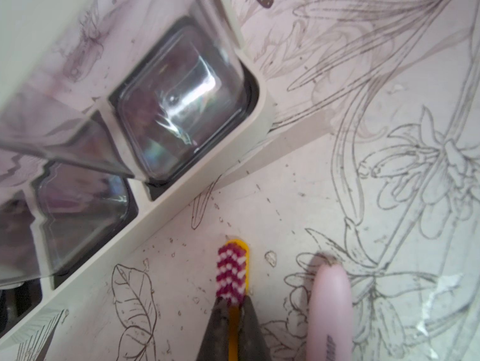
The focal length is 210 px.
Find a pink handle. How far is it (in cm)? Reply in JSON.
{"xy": [330, 306], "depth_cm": 8.0}
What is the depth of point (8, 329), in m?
0.127
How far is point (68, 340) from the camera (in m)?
0.130
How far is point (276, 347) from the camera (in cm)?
9.1
